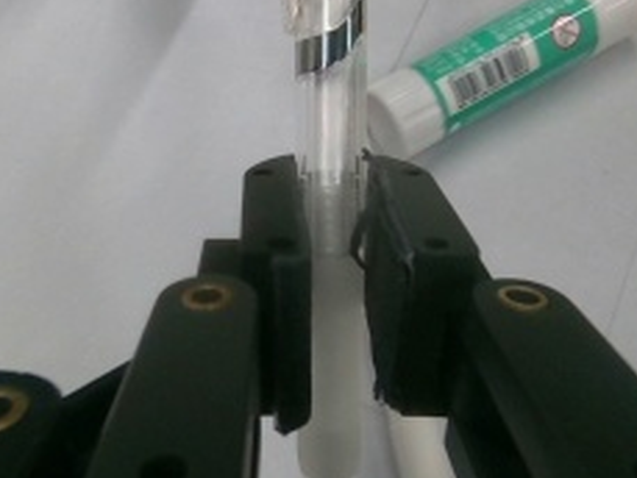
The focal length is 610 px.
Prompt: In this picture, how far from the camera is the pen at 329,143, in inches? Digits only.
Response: 3.6

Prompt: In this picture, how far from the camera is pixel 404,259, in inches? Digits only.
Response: 3.3

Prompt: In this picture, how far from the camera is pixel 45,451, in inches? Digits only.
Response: 2.3

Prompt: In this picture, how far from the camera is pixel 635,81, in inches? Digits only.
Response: 8.2

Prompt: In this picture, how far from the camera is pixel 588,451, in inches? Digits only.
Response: 2.3

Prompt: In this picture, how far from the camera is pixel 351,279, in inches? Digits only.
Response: 3.9

